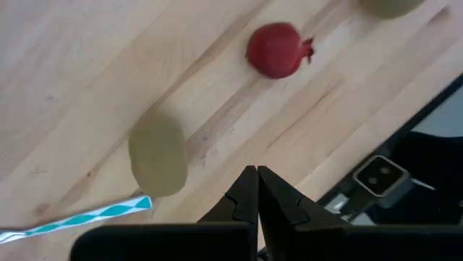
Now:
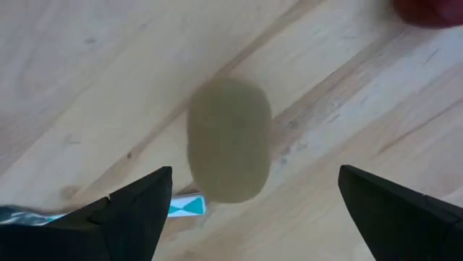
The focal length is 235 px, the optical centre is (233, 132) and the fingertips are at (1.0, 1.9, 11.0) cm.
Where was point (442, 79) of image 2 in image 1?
[293, 99]
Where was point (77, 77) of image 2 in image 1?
[40, 125]
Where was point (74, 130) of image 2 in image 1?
[41, 162]
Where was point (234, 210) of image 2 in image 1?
[174, 201]
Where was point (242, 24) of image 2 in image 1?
[158, 80]
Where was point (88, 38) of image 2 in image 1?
[47, 96]
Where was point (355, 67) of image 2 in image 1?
[238, 98]
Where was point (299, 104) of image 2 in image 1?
[206, 124]
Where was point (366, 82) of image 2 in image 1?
[247, 106]
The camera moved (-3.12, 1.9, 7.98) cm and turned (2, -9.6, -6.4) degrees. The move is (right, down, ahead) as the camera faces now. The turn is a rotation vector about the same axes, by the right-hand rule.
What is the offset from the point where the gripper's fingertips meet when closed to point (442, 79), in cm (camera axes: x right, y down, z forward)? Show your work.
In image 1: (293, 99)
Lens distortion: small
With the camera's turn undone = (293, 99) rotated by (-2, 9.6, 6.4) degrees = (340, 115)
Disparity in x = 340 - 442 = -102 px
Pixels from centre = 340 - 233 = 107 px
Depth = (focal length * move right - pixels from centre * move ahead) / disparity = (235 * (-3.12) - 107 * 7.98) / (-102) = (-733.2 - 853.86) / (-102) = -1587.06 / (-102) = 15.6 cm
Right of the camera ≈ 14.1 cm
Down from the camera ≈ -3.6 cm
Offset = (right, down, depth) - fingertips = (14.1, -3.6, 15.6) - (1.0, 1.9, 11.0) = (13.1, -5.5, 4.6) cm
Would closing now pinch that exact spot? no
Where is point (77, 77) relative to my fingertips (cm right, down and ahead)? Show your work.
In image 1: (40, 125)
Lens distortion: small
With the camera's turn undone = (40, 125) rotated by (-2, 9.6, 6.4) degrees = (100, 116)
Disparity in y = 116 - 77 = 39 px
Pixels from centre = 116 - 132 = -16 px
Depth = (focal length * move down - pixels from centre * move ahead) / disparity = (235 * 1.9 - (-16) * 7.98) / 39 = (446.5 - (-127.68)) / 39 = 574.18 / 39 = 14.7 cm
Right of the camera ≈ -9.9 cm
Down from the camera ≈ -3.5 cm
Offset = (right, down, depth) - fingertips = (-9.9, -3.5, 14.7) - (1.0, 1.9, 11.0) = (-10.9, -5.4, 3.7) cm
Would closing now pinch that exact spot? no
